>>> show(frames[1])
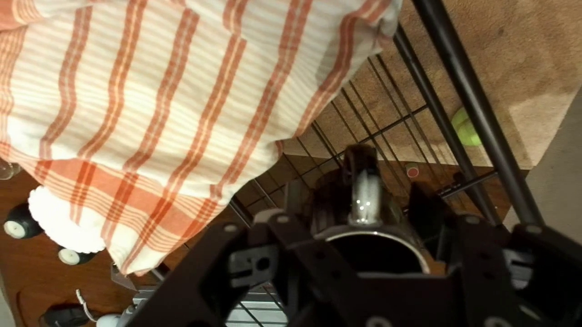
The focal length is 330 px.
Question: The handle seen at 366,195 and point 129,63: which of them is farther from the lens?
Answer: point 129,63

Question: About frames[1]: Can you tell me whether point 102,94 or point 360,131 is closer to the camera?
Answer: point 102,94

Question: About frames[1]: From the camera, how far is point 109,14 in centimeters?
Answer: roughly 19.0 centimeters

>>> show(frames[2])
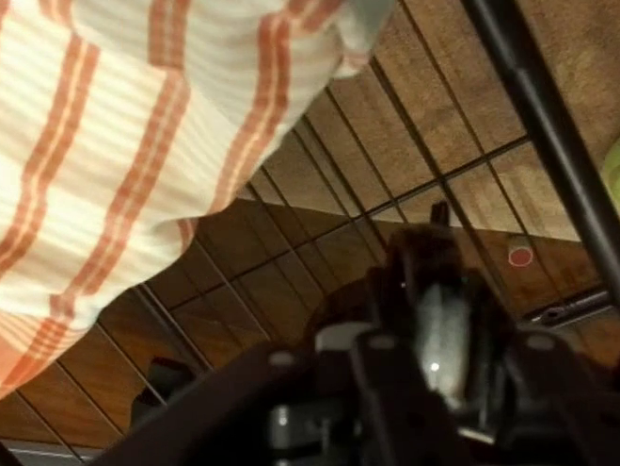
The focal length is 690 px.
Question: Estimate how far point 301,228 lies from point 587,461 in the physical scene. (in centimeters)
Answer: roughly 51.6 centimeters

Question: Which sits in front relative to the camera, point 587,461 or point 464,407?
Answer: point 587,461

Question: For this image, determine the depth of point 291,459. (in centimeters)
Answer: roughly 12.1 centimeters

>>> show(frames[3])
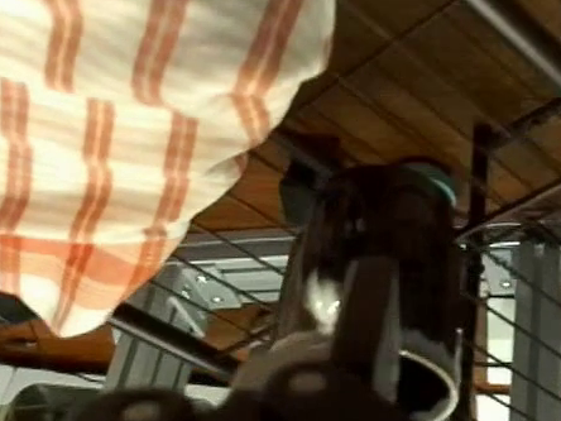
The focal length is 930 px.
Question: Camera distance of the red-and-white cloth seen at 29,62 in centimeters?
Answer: roughly 29.1 centimeters

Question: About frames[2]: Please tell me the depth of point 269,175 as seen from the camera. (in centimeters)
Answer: roughly 58.2 centimeters

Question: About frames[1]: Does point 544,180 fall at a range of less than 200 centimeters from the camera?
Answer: yes

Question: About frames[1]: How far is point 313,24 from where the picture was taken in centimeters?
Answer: roughly 15.1 centimeters

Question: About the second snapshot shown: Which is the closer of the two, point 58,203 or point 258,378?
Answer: point 258,378

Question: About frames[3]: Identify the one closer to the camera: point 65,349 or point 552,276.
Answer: point 552,276

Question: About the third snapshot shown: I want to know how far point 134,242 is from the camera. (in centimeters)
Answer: roughly 42.1 centimeters

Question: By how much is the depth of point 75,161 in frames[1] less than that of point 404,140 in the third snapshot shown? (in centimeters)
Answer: 58.5 centimeters

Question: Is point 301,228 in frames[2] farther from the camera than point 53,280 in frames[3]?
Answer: yes

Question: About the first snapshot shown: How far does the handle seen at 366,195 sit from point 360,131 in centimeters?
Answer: roughly 41.3 centimeters

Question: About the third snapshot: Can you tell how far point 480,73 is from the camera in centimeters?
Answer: roughly 74.2 centimeters

